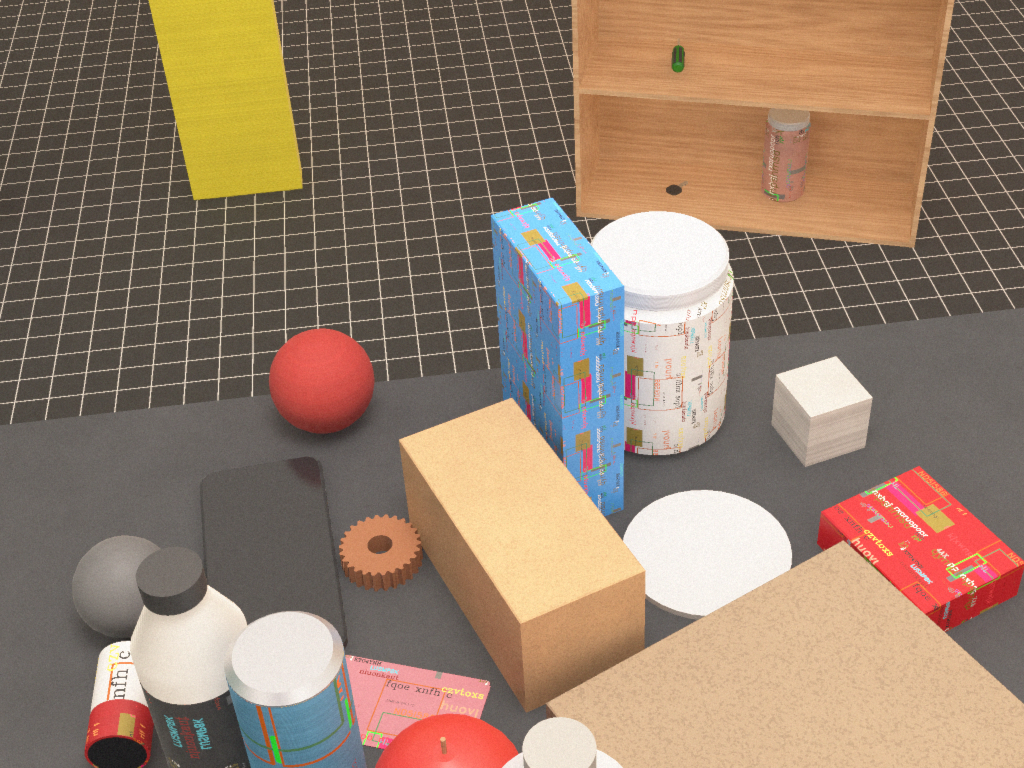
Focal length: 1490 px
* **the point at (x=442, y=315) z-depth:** 91.3 in
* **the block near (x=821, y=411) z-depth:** 35.2 in
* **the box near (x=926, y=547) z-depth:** 32.6 in
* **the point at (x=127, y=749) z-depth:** 30.0 in
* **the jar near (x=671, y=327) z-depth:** 33.7 in
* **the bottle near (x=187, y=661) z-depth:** 26.8 in
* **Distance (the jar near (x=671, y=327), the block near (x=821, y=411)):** 4.4 in
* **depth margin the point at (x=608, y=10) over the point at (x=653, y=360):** 61.3 in
